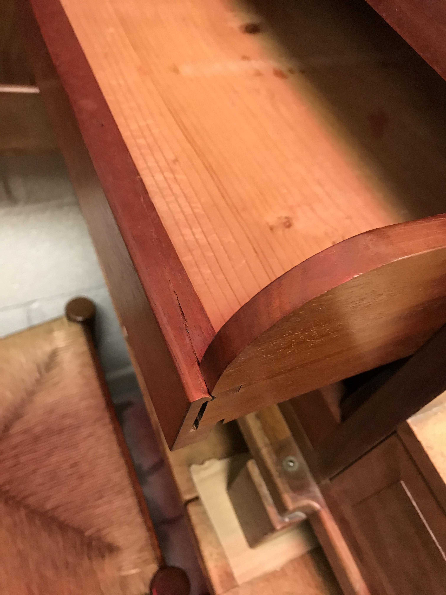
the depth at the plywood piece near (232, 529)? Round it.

28 inches

